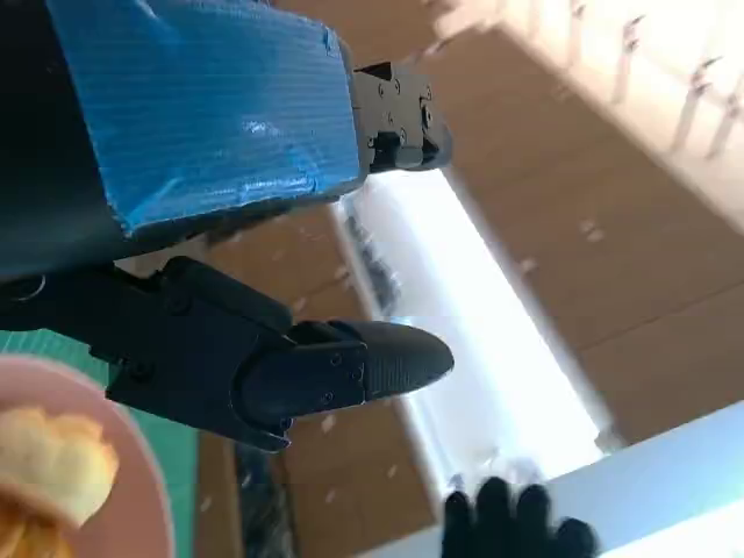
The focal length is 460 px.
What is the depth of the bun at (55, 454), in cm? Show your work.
Real size ≈ 5.9 cm
Endpoints: (45, 515), (63, 415)
Apparent size = √((63 − 45)² + (515 − 415)²) = 102 px
Depth = focal length × real size ÷ apparent size = 460 × 5.9 ÷ 102 = 26.6 cm
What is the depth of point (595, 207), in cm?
206.9
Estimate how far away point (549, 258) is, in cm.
200.9
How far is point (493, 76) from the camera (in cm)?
290.5
